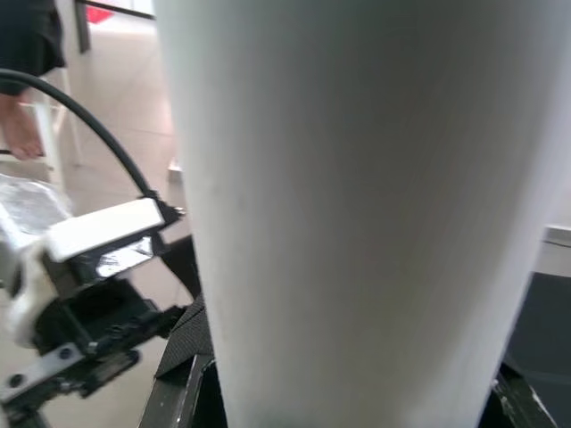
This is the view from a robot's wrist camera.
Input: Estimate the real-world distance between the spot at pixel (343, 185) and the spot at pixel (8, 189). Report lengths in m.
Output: Close to 0.273 m.
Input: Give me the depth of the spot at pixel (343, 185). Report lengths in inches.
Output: Looks like 1.5 in.
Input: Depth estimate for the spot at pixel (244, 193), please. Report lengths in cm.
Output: It's about 4.3 cm away.
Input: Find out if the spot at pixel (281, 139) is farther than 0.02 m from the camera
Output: yep
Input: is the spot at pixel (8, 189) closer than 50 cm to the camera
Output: yep
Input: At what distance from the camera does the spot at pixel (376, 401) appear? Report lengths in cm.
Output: Roughly 5.5 cm.
